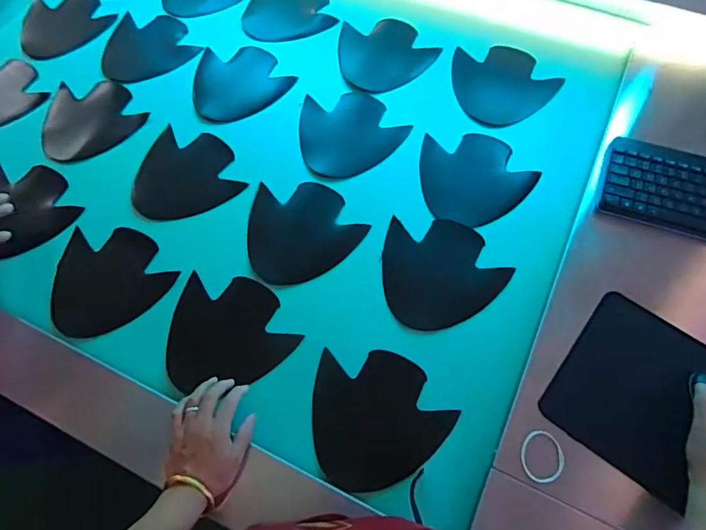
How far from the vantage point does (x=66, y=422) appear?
3.344 feet

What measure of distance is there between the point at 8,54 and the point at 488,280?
3.520ft

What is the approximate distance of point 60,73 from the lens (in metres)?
0.933

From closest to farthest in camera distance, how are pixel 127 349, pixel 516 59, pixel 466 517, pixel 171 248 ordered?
pixel 466 517, pixel 127 349, pixel 171 248, pixel 516 59

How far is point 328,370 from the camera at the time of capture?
0.669 m

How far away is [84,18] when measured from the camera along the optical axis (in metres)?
0.997

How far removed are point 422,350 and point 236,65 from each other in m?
0.655

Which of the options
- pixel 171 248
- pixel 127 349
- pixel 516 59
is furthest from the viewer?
pixel 516 59

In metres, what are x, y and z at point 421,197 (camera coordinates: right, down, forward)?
(0.114, -0.111, 0.776)

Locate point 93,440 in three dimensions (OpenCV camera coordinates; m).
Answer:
(-0.598, 0.404, 1.081)

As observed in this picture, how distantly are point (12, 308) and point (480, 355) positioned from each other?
2.299ft

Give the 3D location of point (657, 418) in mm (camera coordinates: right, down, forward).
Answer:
(390, 196, 600)

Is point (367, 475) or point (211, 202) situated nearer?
point (367, 475)

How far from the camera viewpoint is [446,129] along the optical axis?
0.834 m

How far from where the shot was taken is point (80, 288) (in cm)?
74.0

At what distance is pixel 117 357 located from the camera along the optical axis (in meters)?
0.685

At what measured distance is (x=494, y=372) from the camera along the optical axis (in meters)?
0.653

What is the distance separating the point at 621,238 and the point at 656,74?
1.648 ft

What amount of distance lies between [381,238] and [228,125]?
14.48 inches

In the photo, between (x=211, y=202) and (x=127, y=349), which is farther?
(x=211, y=202)

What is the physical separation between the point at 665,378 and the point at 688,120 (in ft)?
2.006

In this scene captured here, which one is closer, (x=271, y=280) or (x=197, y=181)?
(x=271, y=280)

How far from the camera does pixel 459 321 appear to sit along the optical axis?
0.703 meters
